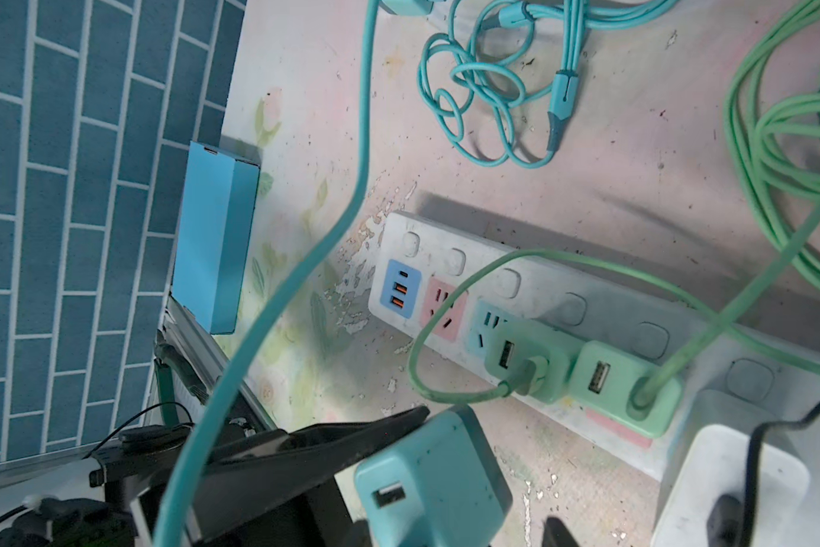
Would carrying the white adapter at (x=763, y=473) to the white power strip at (x=567, y=308) move it farther from the camera or closer to the camera?
Farther
In the frame, are the gripper jaws left or right of the white adapter at (x=763, y=473)?
Left
Would you say the white power strip at (x=567, y=308) sits to the left of the claw? (Y/N)
N
Assuming the white adapter at (x=763, y=473) stays put, should the white power strip at (x=567, y=308) be carried down or up in the picture to reach it?
Down
